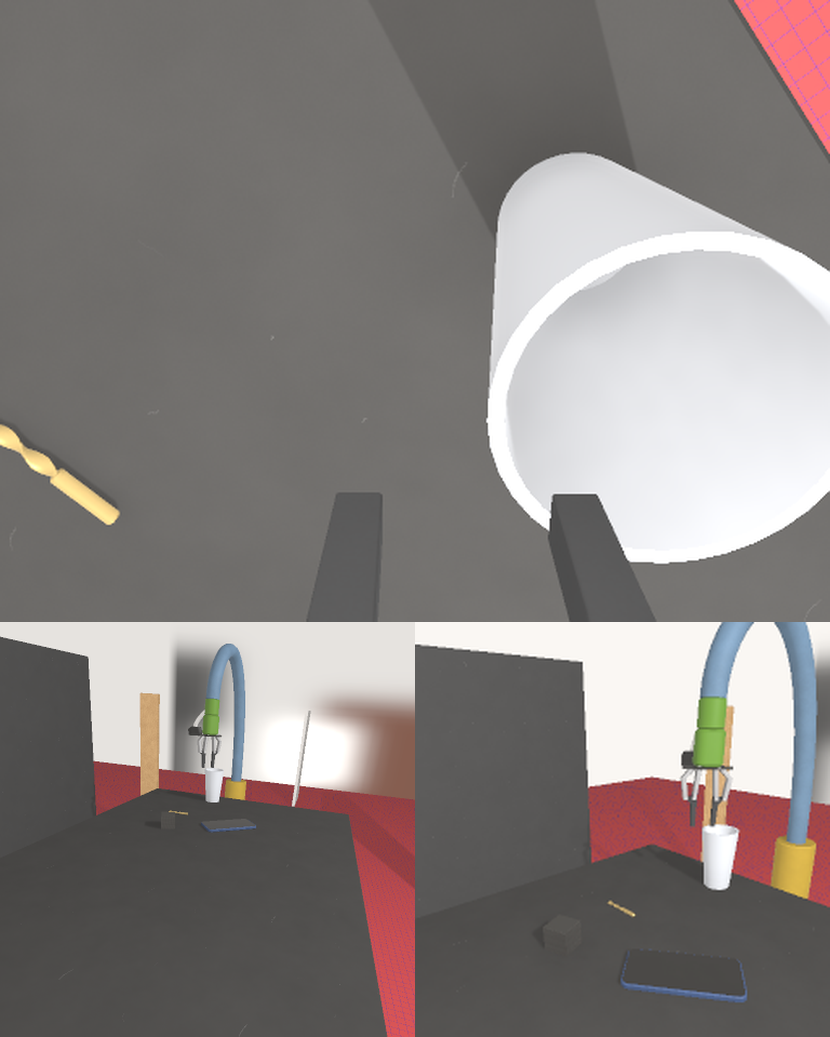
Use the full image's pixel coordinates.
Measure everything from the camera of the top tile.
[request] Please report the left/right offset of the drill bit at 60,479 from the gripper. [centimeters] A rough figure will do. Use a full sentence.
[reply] With respect to the gripper tips, the lateral displacement of the drill bit at 60,479 is 14 centimeters left.
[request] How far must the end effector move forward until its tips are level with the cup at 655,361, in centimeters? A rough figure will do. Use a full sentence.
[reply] Projected onto the approach axis, the distance from the fingertips to the cup at 655,361 comes to 7 centimeters.
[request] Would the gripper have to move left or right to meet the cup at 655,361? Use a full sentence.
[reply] With the gripper as reference, the cup at 655,361 sits to the right.
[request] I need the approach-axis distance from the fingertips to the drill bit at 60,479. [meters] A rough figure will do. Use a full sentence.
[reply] Only counting the approach direction, the drill bit at 60,479 is forward of the fingertip plane by 0.13 meters.
